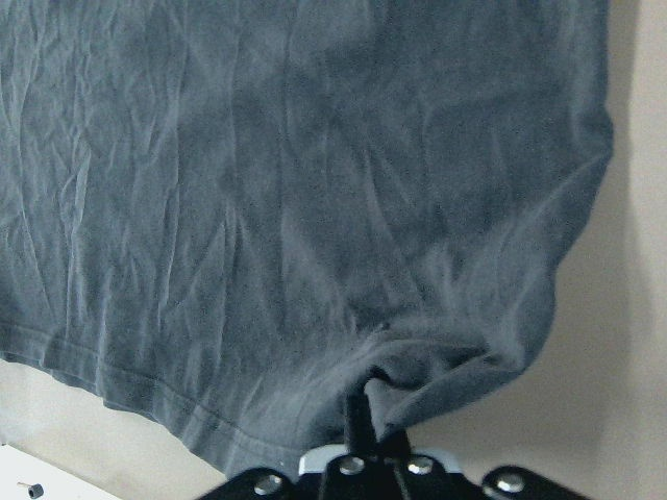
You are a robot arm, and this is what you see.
What depth would a depth sensor at the camera report for the surface at (312, 313)?
[1] 302 mm
[2] 207 mm
[3] 441 mm
[4] 644 mm
-> 2
Is it the surface at (45, 243) or the surface at (417, 58) that's farther from the camera?
[1] the surface at (417, 58)
[2] the surface at (45, 243)
-> 2
Say whether the surface at (622, 439) sits closer to the lens than the surface at (230, 57) does.
[1] Yes
[2] No
-> 1
what depth is the surface at (533, 272) at
[1] 219 mm
[2] 157 mm
[3] 307 mm
-> 2
What's the camera's distance to the surface at (318, 132)?
[1] 196 mm
[2] 117 mm
[3] 42 mm
[4] 70 mm
-> 1
